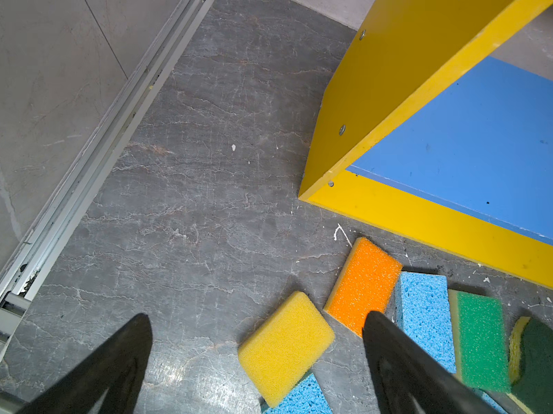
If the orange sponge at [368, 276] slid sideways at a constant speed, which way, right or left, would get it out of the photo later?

left

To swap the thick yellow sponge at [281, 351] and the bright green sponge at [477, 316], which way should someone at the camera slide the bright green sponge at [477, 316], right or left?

left

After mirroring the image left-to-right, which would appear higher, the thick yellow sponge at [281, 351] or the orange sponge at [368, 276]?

the orange sponge

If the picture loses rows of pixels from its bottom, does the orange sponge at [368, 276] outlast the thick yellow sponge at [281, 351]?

yes

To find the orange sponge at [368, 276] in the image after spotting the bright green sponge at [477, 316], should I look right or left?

left

